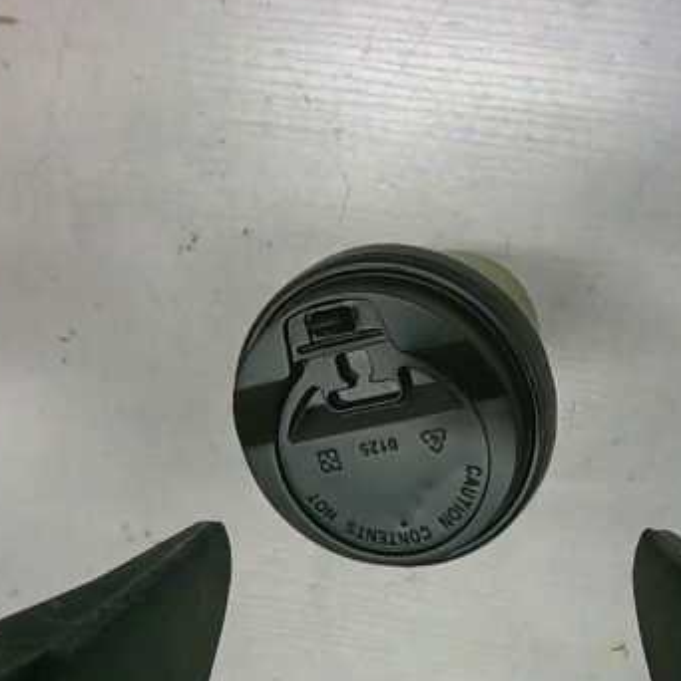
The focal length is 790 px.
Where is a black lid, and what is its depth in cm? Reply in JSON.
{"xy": [397, 385], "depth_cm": 20.1}
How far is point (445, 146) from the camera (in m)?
0.299
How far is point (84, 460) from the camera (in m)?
0.382
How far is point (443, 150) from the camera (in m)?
0.299
